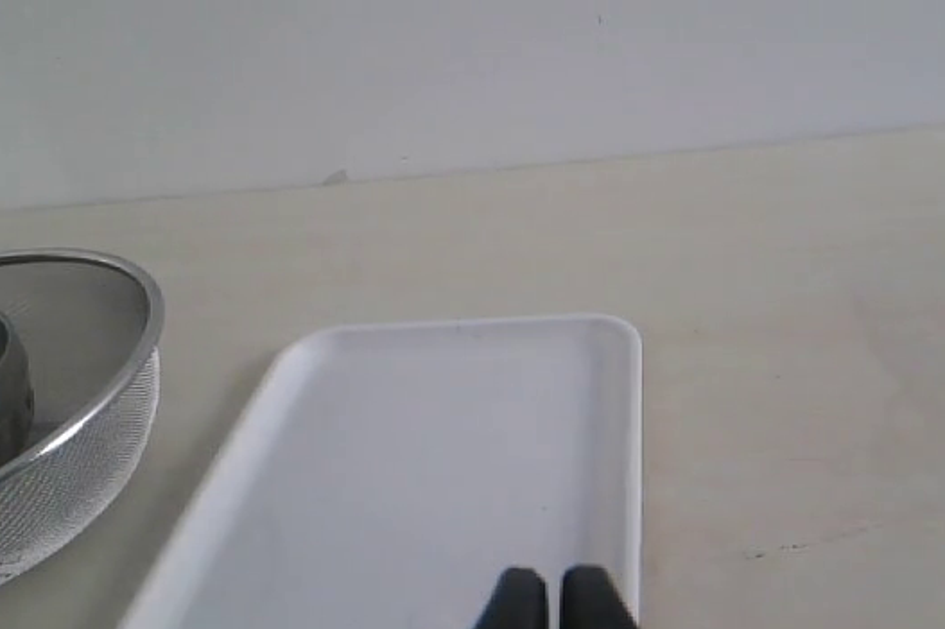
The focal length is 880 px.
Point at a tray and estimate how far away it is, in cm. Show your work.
Location: (402, 518)
Opposite edges: (164, 548), (641, 554)
Size in pixels = √((641 - 164)² + (554 - 548)²) = 477 px
Physical size ≈ 19.1 cm
Distance from the camera = focal length · physical size / size in pixels = 880 · 19.1 / 477 = 35.2 cm
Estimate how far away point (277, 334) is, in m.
0.495
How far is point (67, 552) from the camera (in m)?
0.374
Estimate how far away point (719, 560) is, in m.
0.332
